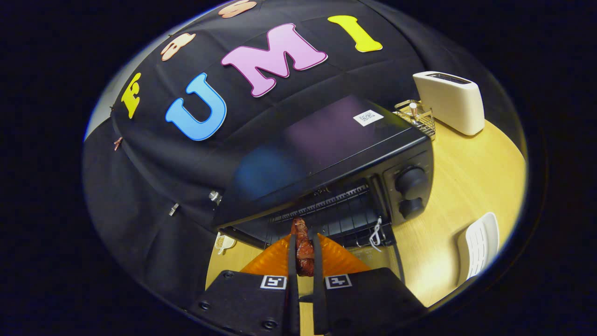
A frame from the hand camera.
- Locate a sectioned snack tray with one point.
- I can't answer that: there isn't a sectioned snack tray in the photo.
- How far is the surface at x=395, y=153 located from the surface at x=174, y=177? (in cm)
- Approximately 99.8 cm.
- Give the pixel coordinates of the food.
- x=303, y=247
